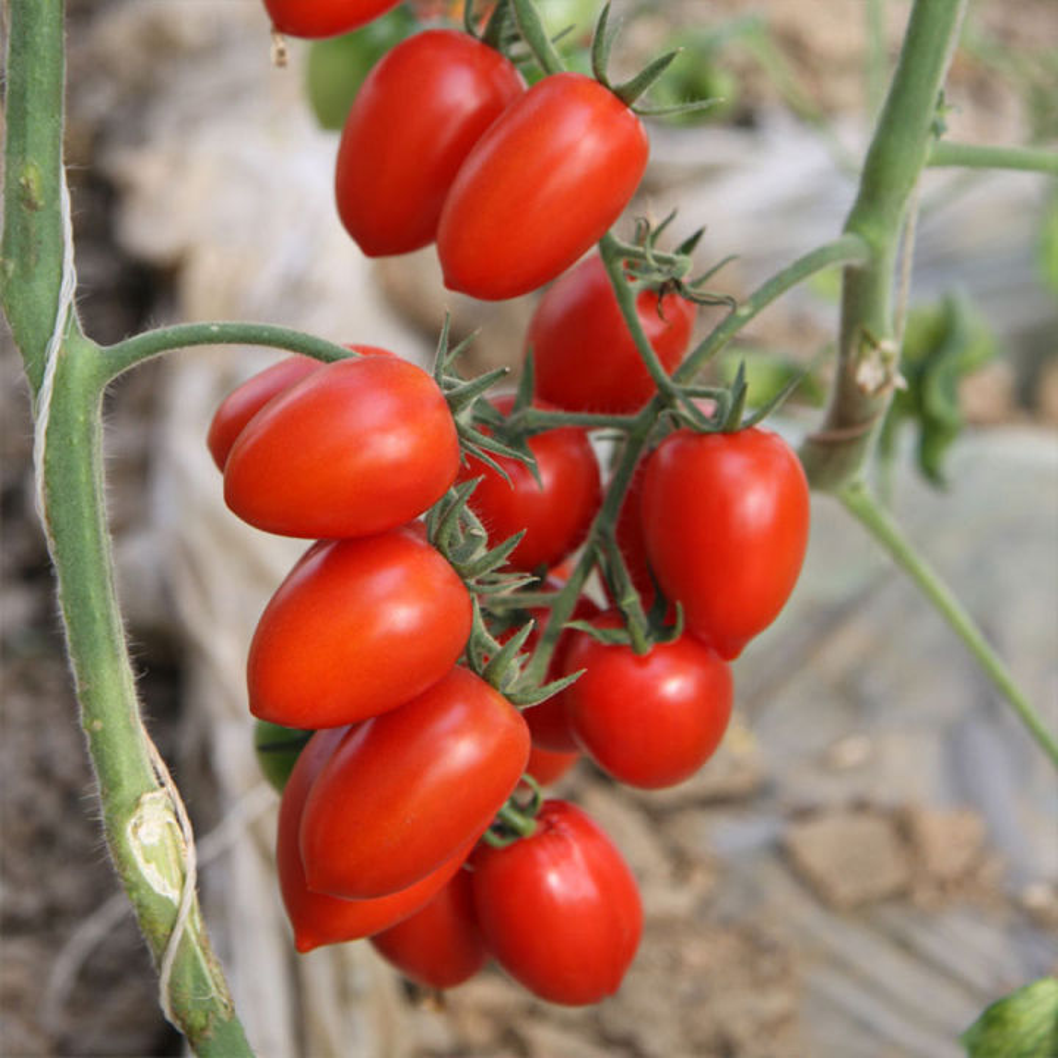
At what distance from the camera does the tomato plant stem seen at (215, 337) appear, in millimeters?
350 mm
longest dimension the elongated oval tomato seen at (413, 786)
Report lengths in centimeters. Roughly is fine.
4 cm
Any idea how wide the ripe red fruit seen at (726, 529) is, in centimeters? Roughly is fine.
3 cm
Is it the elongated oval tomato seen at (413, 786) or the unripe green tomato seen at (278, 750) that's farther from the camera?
The unripe green tomato
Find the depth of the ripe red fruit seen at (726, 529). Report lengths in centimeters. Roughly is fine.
38 cm
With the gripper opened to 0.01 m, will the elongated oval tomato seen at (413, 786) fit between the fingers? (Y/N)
N
